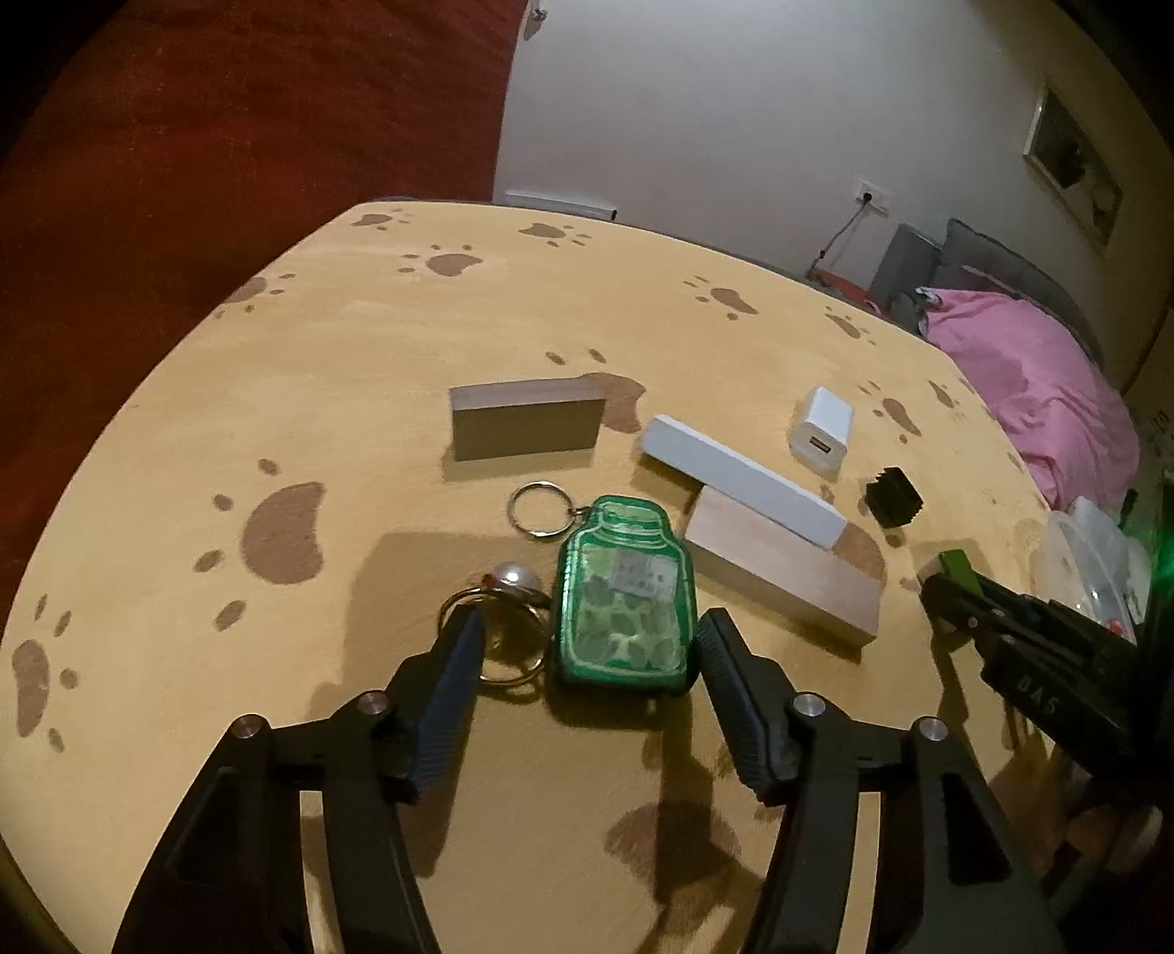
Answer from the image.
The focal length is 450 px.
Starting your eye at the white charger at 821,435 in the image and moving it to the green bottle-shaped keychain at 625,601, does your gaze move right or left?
left
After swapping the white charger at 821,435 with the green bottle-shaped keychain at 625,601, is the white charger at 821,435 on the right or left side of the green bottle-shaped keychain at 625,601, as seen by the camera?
left
